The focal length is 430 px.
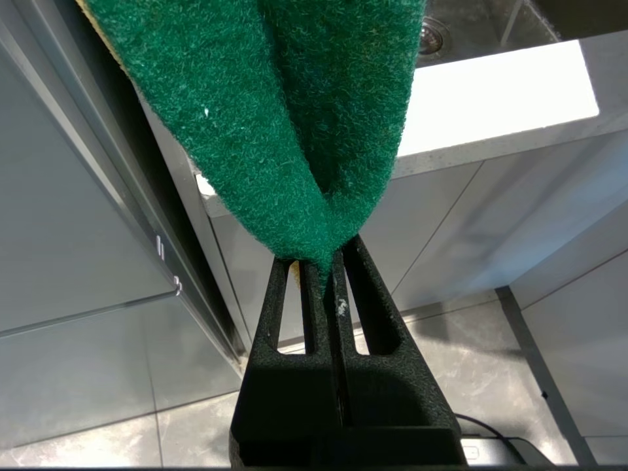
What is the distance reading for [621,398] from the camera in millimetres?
886

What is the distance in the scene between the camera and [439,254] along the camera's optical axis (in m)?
0.776

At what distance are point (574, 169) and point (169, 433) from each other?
3.273ft

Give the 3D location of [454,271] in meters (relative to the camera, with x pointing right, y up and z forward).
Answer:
(0.288, -0.076, 0.903)

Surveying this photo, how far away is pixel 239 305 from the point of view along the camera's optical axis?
0.665 m

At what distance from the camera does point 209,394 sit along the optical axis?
3.294 ft

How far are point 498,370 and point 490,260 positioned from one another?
39.8cm

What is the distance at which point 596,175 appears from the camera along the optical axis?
2.060 ft

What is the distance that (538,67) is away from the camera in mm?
470

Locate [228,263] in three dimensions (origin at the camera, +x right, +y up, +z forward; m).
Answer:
(-0.108, -0.036, 0.533)

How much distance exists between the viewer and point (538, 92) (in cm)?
45.4

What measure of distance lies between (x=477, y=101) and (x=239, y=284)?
0.375 meters

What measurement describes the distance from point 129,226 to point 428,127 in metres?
0.295

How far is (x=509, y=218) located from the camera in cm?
69.6

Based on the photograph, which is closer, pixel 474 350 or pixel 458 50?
pixel 458 50

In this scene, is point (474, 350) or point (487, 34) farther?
point (474, 350)

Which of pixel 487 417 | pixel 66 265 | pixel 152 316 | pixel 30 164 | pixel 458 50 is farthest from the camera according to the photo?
pixel 487 417
